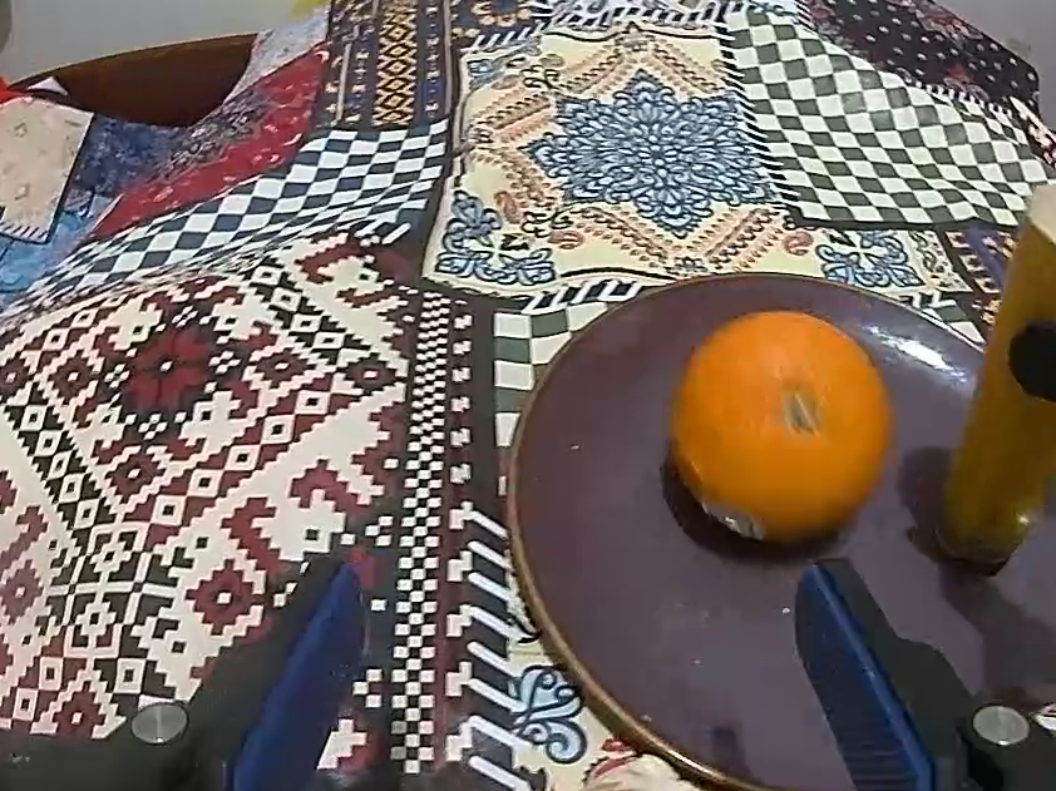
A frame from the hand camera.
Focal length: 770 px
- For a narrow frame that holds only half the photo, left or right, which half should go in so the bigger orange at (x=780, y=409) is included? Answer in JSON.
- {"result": "right"}
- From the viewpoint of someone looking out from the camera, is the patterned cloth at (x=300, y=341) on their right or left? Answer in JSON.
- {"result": "left"}
